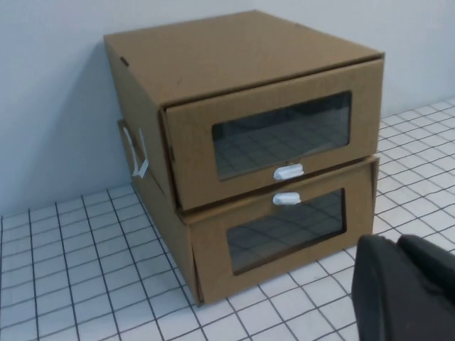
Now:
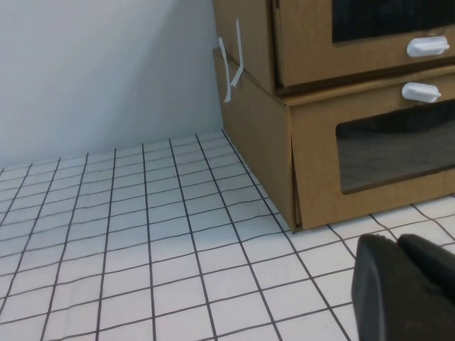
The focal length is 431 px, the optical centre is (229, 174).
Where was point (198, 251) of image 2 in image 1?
[121, 332]
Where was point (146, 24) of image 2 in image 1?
[52, 100]
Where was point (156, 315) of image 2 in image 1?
out of view
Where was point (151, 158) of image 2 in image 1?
[66, 221]
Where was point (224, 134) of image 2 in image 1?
[133, 189]
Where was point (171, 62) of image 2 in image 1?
[79, 130]
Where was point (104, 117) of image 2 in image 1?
[16, 182]
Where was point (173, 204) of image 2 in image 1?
[94, 280]
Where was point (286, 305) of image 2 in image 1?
out of view
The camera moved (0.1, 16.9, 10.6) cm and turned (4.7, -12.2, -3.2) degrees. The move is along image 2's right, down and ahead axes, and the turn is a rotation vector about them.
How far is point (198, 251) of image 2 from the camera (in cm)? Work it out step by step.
Match in image 1: (121, 332)
Lens distortion: small
Corrected for the turn = (121, 332) rotated by (-4.7, 12.2, 3.2) degrees = (203, 364)
Parallax in y = 364 - 251 = 113 px
Pixels from centre = 364 - 174 = 190 px
Depth = (focal length × move down - pixels from centre × move ahead) / parallax = (431 × 16.9 - 190 × 10.6) / 113 = (7283.9 - 2014) / 113 = 5269.9 / 113 = 46.6 cm
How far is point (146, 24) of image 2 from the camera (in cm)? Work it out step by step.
Match in image 1: (52, 100)
Lens distortion: small
Corrected for the turn = (52, 100) rotated by (-4.7, 12.2, 3.2) degrees = (156, 133)
Parallax in y = 133 - 24 = 109 px
Pixels from centre = 133 - 174 = -41 px
Depth = (focal length × move down - pixels from centre × move ahead) / parallax = (431 × 16.9 - (-41) × 10.6) / 109 = (7283.9 - (-434.6)) / 109 = 7718.5 / 109 = 70.8 cm
